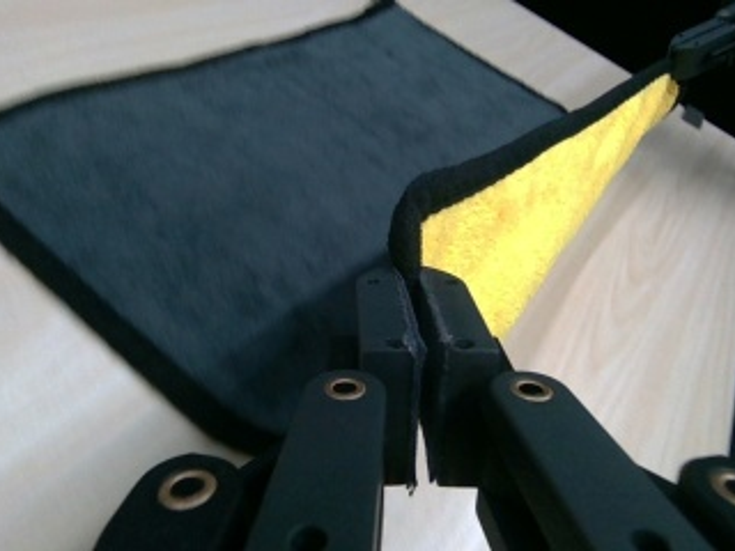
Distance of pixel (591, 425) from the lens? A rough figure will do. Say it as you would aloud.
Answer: Six centimetres
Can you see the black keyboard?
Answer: No
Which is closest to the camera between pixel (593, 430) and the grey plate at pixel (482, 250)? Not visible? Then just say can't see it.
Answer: can't see it
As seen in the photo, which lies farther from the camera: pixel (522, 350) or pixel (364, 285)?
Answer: Pixel (522, 350)
